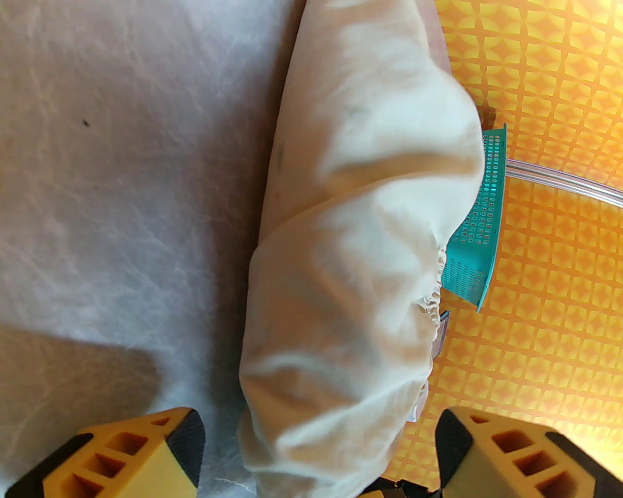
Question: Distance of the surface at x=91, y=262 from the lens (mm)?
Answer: 68

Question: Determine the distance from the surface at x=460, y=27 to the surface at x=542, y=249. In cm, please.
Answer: 57.5

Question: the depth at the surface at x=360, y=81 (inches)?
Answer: 3.7

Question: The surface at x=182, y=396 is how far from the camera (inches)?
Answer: 4.1

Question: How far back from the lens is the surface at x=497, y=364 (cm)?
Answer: 68.1

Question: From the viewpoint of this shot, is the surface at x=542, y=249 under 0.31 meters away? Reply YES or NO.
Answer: NO.

